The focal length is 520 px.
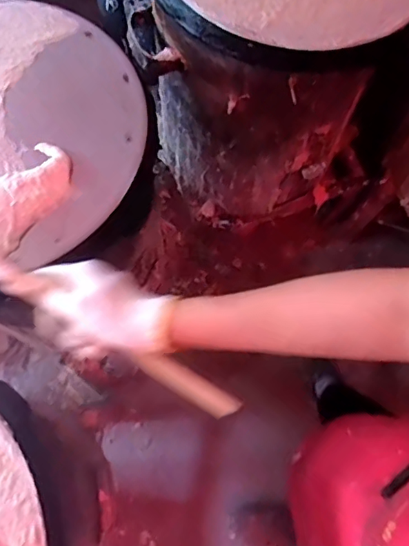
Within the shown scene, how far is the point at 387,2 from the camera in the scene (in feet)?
2.095

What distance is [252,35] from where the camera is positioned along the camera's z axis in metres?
0.611

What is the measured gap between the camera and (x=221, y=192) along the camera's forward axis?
3.402 feet

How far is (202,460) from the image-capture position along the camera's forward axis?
49.52 inches

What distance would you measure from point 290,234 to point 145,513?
31.25 inches

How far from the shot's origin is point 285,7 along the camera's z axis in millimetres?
626

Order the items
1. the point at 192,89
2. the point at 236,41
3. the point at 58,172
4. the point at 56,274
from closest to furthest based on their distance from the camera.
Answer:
the point at 56,274, the point at 58,172, the point at 236,41, the point at 192,89

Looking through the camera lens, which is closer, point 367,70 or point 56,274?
point 56,274

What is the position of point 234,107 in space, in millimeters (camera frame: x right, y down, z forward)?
(44, -248, 757)

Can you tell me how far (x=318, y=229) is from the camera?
4.654 feet

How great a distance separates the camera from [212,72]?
0.699 metres

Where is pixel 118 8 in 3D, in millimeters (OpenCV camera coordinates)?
(-182, -562, 1055)

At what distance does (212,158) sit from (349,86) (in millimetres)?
291

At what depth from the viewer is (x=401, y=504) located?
1.563 feet

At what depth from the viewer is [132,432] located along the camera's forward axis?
4.209 ft

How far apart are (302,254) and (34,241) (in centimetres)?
102.9

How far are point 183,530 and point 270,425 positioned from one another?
0.312 meters

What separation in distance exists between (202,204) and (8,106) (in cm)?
57.5

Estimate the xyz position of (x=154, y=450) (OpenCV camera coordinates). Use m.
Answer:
(-0.120, 0.424, 1.271)

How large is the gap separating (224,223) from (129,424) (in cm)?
55.3

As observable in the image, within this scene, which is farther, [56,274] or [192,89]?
[192,89]

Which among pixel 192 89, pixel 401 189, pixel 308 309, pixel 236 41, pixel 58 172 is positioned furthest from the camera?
pixel 401 189

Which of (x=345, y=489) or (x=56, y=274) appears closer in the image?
(x=56, y=274)
